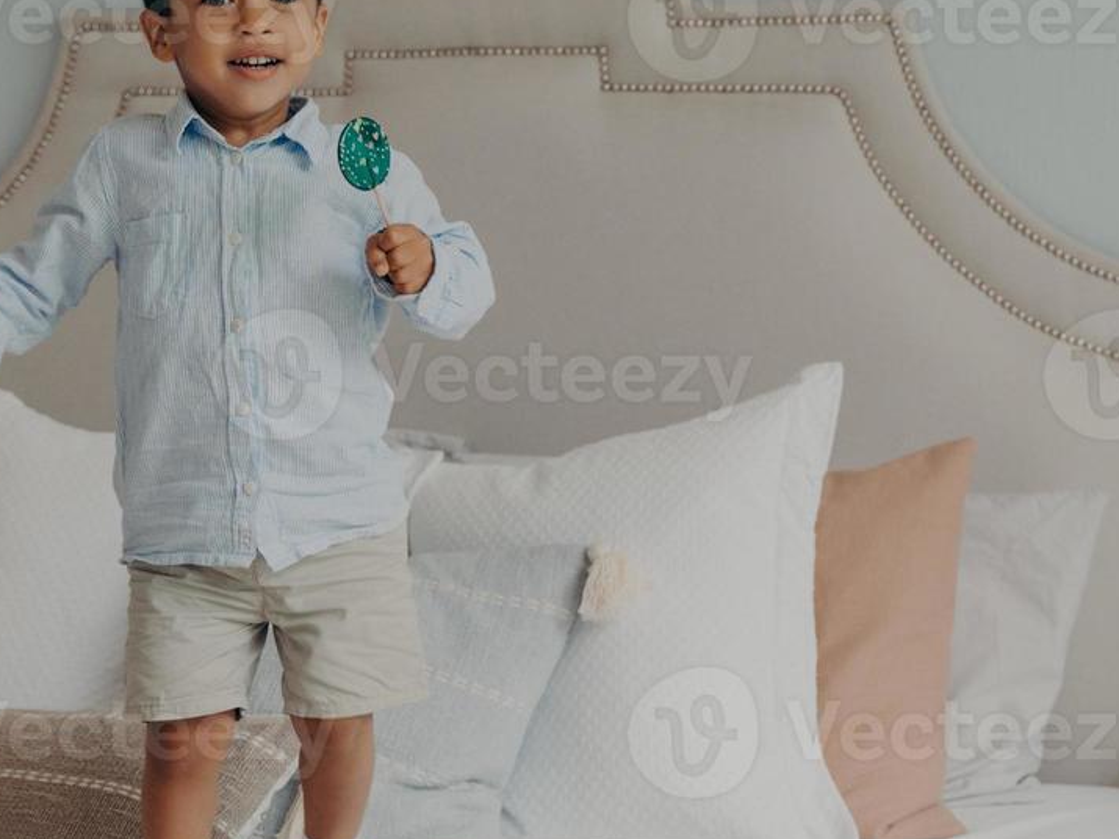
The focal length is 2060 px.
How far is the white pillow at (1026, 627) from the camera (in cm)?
236.1
